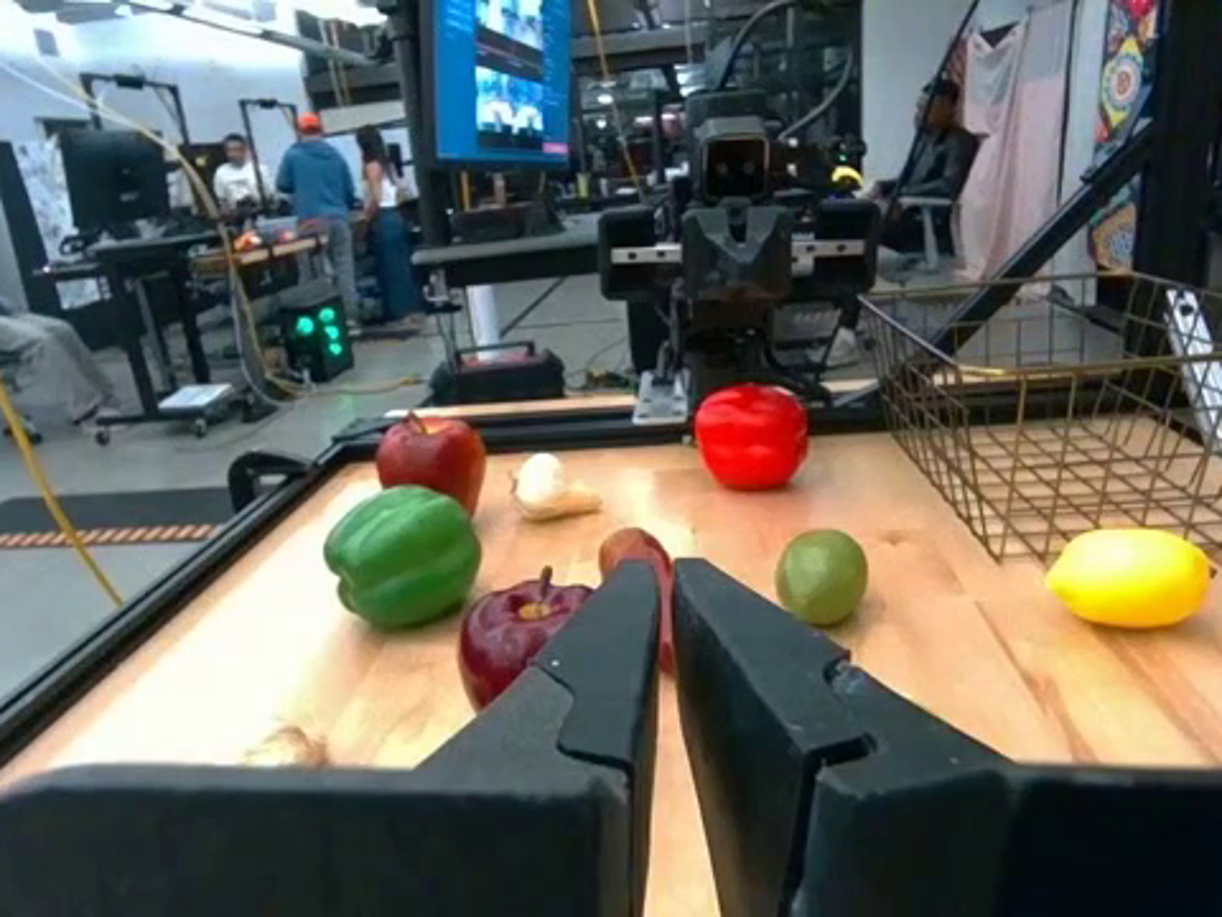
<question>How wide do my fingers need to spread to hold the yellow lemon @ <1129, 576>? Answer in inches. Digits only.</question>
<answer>1.8</answer>
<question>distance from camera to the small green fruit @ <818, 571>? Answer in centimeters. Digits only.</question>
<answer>43.9</answer>
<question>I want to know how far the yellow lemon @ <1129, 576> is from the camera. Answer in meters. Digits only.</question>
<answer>0.404</answer>
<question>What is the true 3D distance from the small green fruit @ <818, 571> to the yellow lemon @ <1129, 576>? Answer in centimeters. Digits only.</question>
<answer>14.9</answer>
